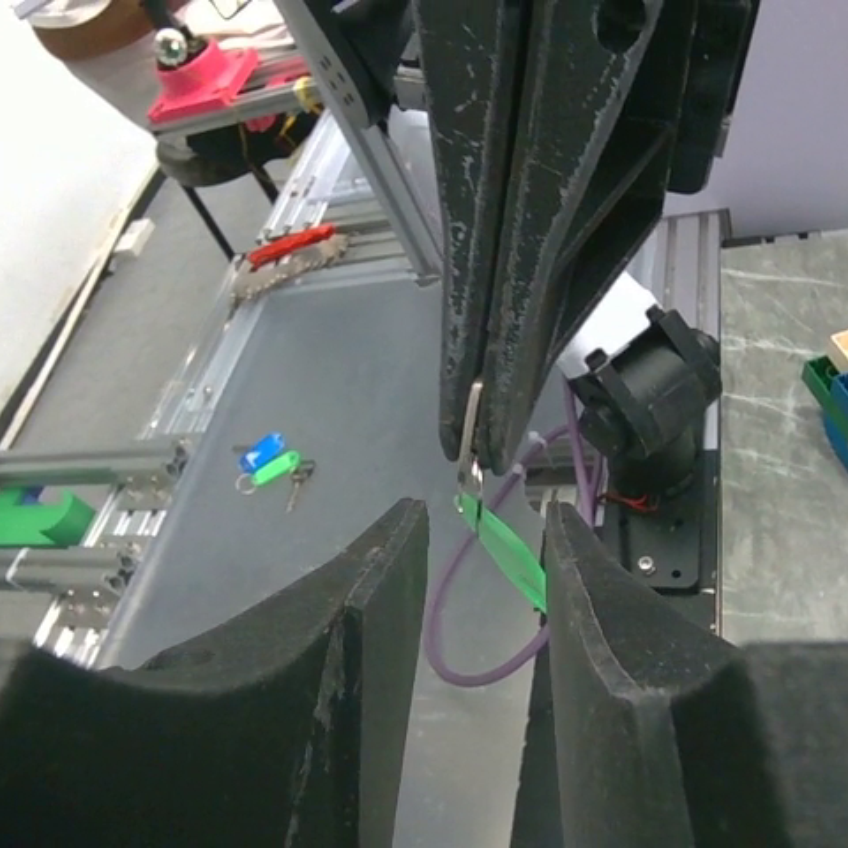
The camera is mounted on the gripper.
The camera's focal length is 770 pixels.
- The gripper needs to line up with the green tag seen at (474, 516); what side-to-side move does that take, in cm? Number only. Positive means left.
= +0.2
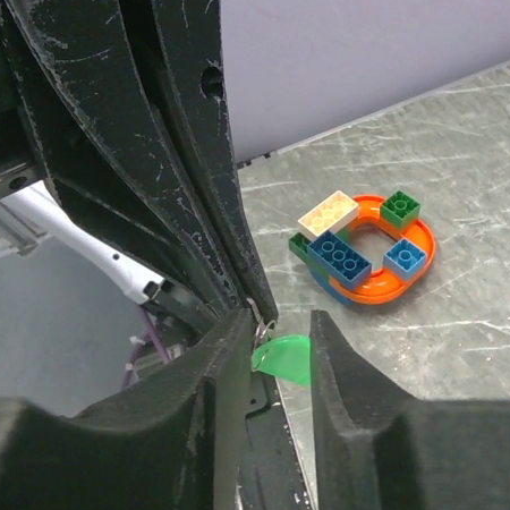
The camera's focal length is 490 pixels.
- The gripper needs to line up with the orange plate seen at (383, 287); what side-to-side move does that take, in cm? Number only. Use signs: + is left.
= -9.4
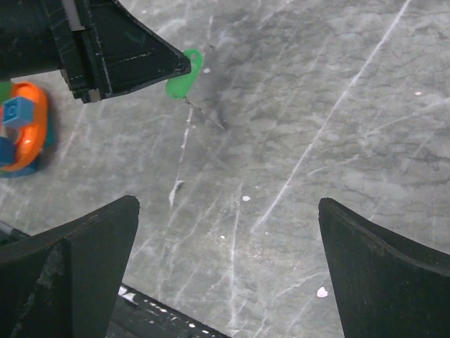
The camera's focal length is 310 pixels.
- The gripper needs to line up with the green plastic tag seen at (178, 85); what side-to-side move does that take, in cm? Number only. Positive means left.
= +4.9
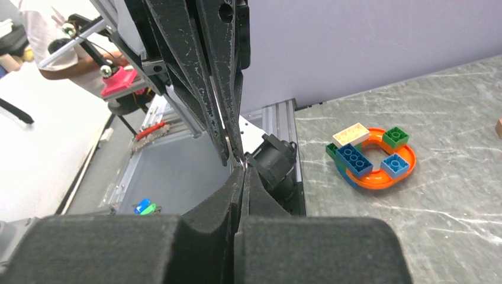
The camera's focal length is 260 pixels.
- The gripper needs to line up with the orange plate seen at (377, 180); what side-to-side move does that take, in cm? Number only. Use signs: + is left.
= -22.0
